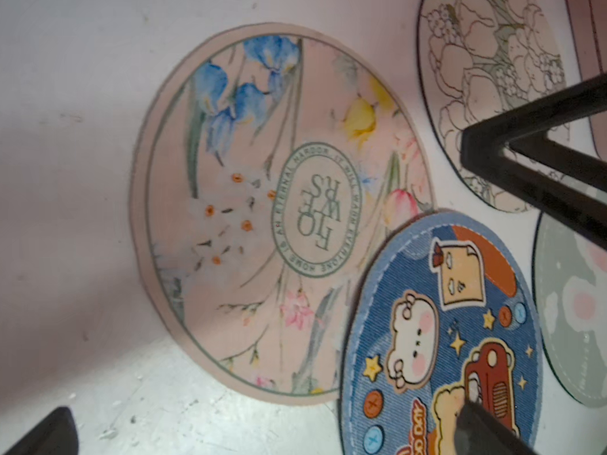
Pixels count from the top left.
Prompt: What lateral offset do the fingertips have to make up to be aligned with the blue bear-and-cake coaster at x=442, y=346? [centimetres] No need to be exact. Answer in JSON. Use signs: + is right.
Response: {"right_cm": 11}

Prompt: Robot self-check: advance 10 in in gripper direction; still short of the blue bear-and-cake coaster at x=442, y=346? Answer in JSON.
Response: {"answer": false}

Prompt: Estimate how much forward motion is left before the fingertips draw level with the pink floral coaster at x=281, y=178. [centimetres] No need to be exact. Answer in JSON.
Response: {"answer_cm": 11}

